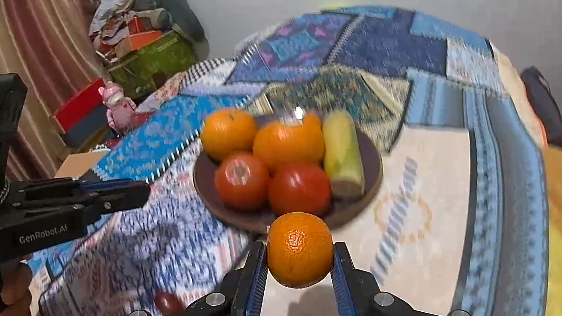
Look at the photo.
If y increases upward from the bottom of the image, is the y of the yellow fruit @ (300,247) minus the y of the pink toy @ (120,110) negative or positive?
Negative
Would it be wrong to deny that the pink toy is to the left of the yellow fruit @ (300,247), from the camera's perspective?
Yes
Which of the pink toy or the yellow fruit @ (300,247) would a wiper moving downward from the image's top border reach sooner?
The pink toy
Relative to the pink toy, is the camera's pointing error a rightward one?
Yes
